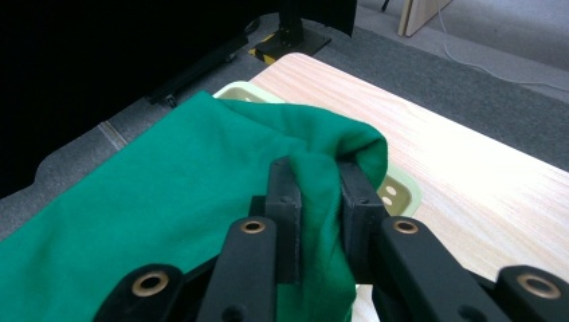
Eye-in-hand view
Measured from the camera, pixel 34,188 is 115cm away.
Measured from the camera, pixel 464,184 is 30cm away.
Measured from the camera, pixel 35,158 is 102cm away.
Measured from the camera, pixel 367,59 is 148cm away.
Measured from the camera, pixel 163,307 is 5cm away.
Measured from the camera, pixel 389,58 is 147cm away.
